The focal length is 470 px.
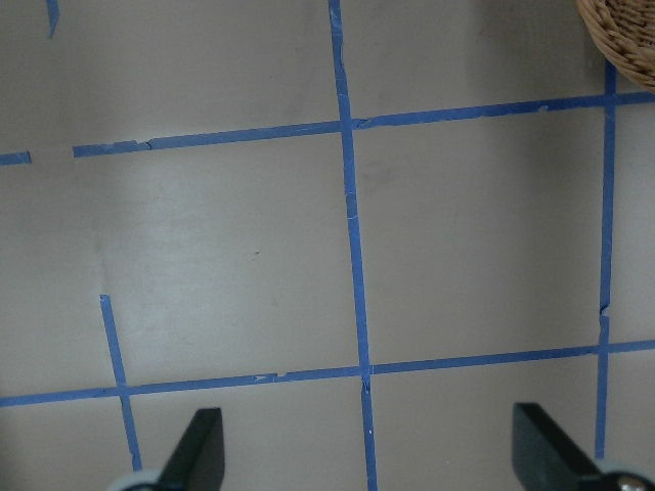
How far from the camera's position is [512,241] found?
1.477 feet

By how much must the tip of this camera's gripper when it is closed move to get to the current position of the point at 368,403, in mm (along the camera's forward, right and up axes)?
(325, 25, -105)

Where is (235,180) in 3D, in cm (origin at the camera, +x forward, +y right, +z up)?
(43.7, -9.0, 5.7)

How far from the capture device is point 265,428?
1.607 feet

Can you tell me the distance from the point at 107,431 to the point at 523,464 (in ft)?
1.559

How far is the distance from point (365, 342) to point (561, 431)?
0.349 metres

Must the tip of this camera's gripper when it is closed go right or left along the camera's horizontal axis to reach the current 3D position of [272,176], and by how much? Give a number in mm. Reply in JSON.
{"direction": "left", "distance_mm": 67}

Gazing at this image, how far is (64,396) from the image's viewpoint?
18.96 inches

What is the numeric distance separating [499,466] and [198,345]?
34.1 cm

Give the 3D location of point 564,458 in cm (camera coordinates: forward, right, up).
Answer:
(11.3, 5.6, -5.2)

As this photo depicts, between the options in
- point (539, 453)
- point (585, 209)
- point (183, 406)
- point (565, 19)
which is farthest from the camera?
point (183, 406)

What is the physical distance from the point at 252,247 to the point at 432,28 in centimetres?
25.4

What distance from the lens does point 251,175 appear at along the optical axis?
1.431 feet

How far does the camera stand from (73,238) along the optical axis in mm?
448

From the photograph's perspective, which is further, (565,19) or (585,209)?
(585,209)

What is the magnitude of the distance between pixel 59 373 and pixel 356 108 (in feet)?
1.291

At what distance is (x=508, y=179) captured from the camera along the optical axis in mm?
438

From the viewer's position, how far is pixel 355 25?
0.410 metres

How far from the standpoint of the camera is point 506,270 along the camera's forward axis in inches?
17.95

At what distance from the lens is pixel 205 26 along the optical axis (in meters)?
0.409

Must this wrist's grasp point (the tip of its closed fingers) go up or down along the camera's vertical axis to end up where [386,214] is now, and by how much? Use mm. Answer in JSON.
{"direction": "up", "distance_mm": 86}

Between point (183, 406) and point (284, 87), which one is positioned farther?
point (183, 406)

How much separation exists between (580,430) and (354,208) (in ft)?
1.094

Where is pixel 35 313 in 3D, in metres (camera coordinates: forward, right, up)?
(0.463, -0.293, -0.070)

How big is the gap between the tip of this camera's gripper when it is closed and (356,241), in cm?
29.6

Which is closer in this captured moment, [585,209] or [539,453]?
[539,453]

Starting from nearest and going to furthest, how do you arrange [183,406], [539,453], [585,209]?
[539,453]
[585,209]
[183,406]
